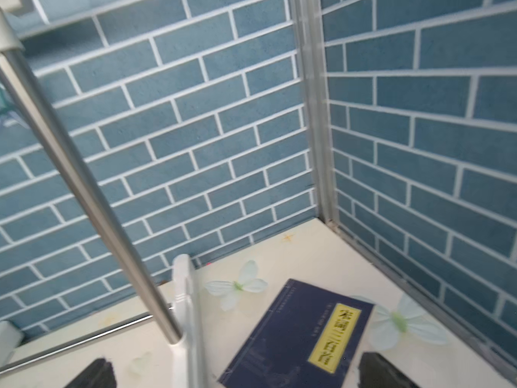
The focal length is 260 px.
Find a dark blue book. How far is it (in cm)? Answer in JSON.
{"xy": [292, 359], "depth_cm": 32.6}
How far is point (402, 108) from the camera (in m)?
0.340
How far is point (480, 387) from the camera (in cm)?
25.7
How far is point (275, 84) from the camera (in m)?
0.457
